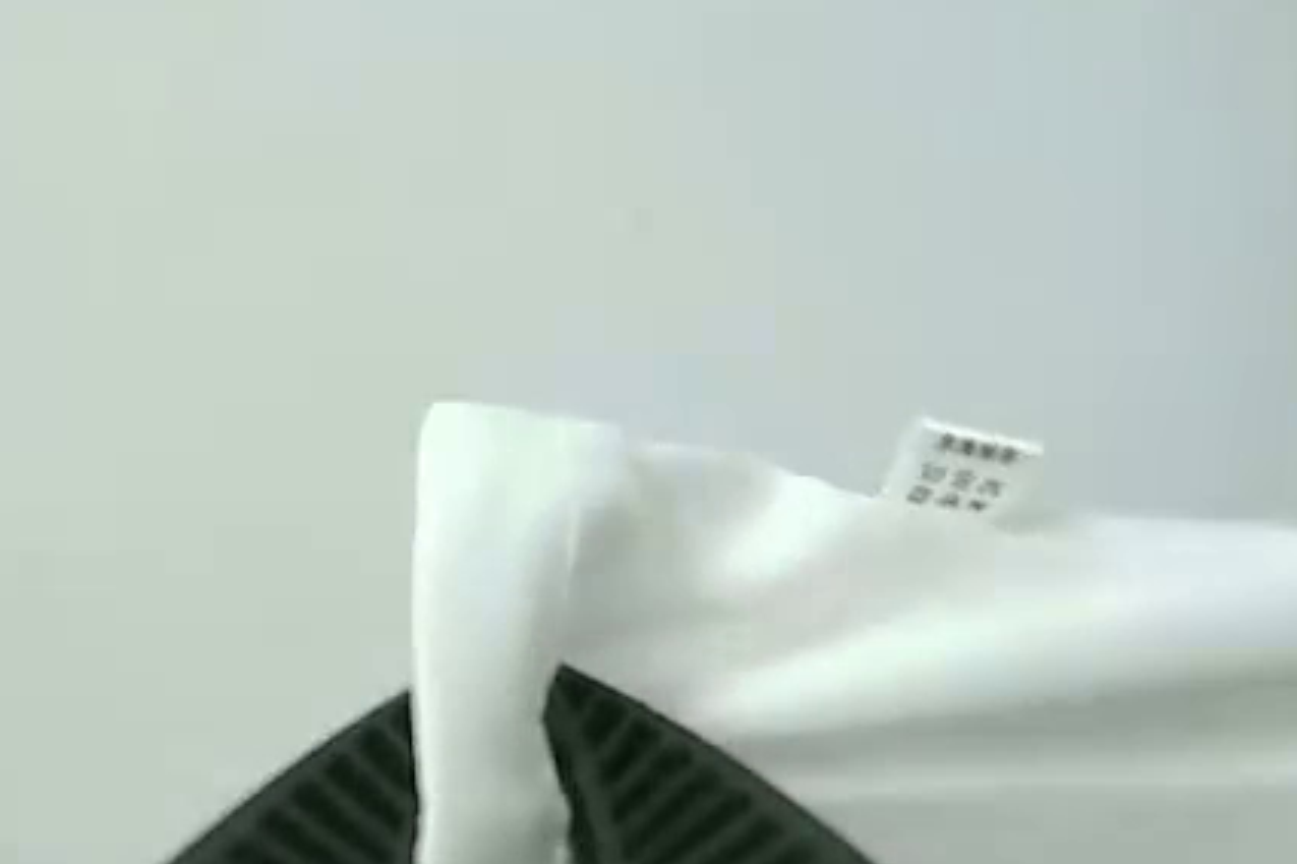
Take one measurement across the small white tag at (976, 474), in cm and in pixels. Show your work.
True size: about 5.1 cm
Opposite edges: (896, 456), (1033, 487)
Size in pixels = sqrt((1033 - 896)^2 + (487 - 456)^2) = 140 px
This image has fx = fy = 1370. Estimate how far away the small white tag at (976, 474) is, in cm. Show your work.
Distance from the camera = focal length * true size / size in pixels = 1370 * 5.1 / 140 = 49.9 cm
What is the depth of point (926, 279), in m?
0.484
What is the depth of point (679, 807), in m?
0.112
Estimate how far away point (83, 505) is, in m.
0.526
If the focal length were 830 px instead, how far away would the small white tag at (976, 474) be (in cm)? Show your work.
Distance from the camera = focal length * true size / size in pixels = 830 * 5.1 / 140 = 30.2 cm
